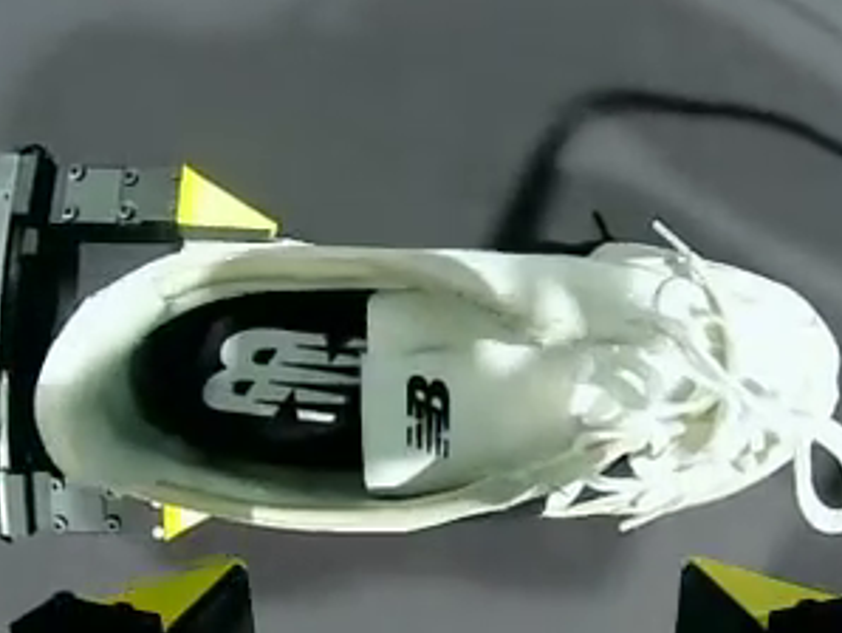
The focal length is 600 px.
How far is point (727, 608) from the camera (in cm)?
9.1
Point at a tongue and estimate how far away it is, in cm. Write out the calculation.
Pixel: (467, 405)
Edges: (363, 394), (572, 394)
Apparent size = 572 − 363 = 209 px
Real size ≈ 5.6 cm
Depth = focal length × real size ÷ apparent size = 600 × 5.6 ÷ 209 = 16.1 cm
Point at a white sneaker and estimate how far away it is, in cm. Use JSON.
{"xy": [292, 385], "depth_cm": 19.0}
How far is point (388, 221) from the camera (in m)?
0.232
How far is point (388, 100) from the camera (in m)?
0.226
